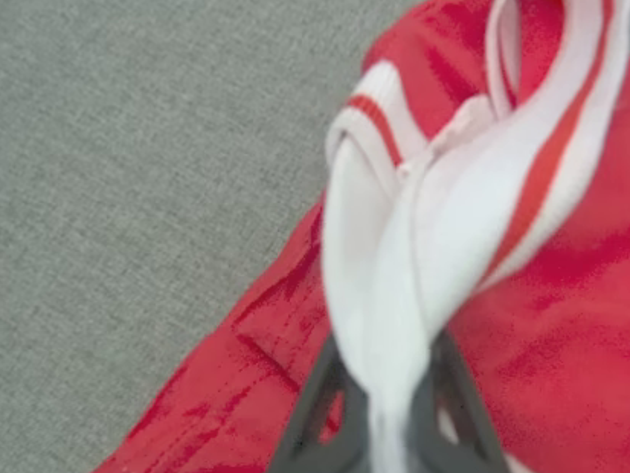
1. Figure out whether the point at (x=542, y=281) or the point at (x=186, y=211) is nearer the camera. Answer in JSON.
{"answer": "point at (x=542, y=281)"}
2. Guess how far the point at (x=604, y=55) is from the lens. (Unit: inches) Answer in JSON.
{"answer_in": 5}
3. Depth to the point at (x=406, y=347), please. (Unit: inches) Answer in JSON.
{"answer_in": 4}
4. How much more distant from the viewpoint is the point at (x=128, y=31) than the point at (x=620, y=324) in inches? Answer in JSON.
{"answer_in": 4}
